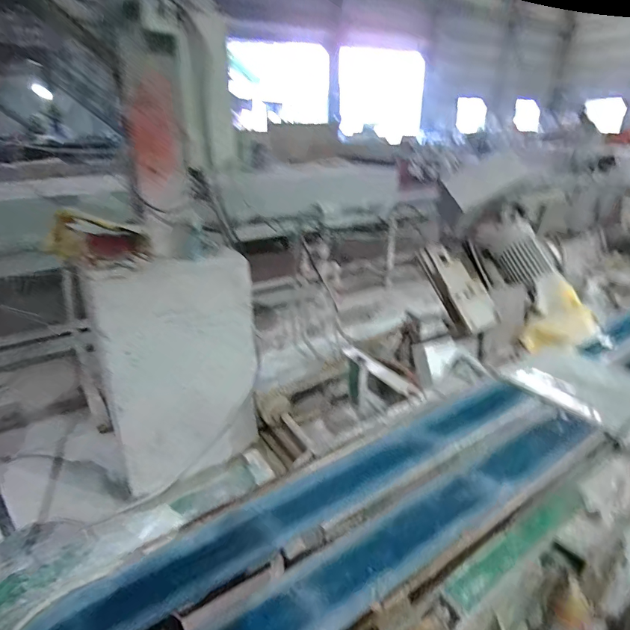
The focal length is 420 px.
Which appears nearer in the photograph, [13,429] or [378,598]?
[378,598]

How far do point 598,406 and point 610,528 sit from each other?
325 millimetres

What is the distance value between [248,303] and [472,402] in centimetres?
86.1

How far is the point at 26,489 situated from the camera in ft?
4.83

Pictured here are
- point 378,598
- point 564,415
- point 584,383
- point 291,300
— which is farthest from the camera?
point 291,300

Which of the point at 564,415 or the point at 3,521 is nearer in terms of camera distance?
the point at 564,415

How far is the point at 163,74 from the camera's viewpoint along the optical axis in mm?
1330

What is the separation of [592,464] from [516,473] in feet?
0.54

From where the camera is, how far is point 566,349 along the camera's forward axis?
3.902 ft

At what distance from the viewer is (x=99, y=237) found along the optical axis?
1.27 metres

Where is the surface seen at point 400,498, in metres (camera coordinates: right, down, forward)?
(0.159, 0.339, 0.791)

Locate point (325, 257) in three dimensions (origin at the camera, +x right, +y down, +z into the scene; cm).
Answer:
(5.5, -30.3, 217.1)

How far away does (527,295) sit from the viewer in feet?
4.31

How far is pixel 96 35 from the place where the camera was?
1.33 m

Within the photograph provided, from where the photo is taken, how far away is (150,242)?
1445mm

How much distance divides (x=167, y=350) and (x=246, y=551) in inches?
32.84

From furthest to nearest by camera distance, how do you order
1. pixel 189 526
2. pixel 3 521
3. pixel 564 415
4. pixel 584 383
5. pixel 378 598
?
pixel 3 521
pixel 584 383
pixel 564 415
pixel 189 526
pixel 378 598

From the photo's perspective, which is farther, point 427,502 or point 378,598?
point 427,502

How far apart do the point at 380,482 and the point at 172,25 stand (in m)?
1.35

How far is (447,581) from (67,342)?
188.8 centimetres

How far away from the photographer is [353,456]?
869 millimetres

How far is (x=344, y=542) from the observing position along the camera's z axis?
0.71m

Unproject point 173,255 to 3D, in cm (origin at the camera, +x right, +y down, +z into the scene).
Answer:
(-45.7, -19.4, 134.3)
